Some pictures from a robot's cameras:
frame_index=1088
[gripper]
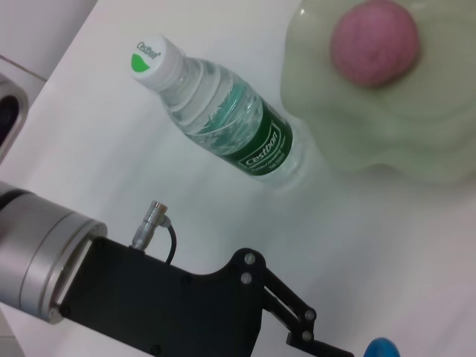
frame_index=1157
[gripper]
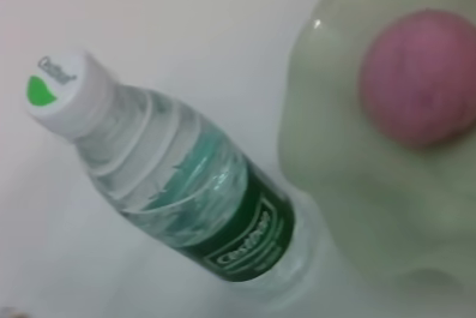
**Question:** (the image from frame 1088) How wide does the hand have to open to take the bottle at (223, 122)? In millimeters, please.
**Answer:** roughly 58 millimeters

